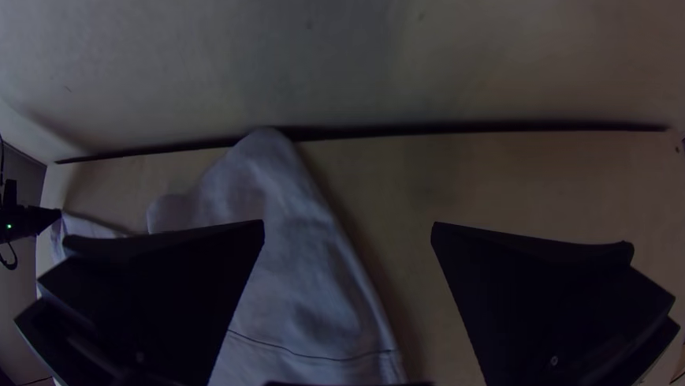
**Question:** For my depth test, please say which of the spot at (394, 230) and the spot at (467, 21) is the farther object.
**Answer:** The spot at (394, 230).

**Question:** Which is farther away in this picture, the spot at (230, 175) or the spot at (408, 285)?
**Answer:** The spot at (230, 175).

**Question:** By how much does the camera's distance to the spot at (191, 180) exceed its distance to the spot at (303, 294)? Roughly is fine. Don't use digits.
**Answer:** Five centimetres.

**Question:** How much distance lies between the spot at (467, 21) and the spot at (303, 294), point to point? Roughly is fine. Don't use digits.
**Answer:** Eighteen centimetres.

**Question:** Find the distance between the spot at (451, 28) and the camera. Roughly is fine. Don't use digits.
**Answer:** Ten centimetres.

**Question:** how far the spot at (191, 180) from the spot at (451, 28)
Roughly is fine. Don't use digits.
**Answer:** Twenty-three centimetres.

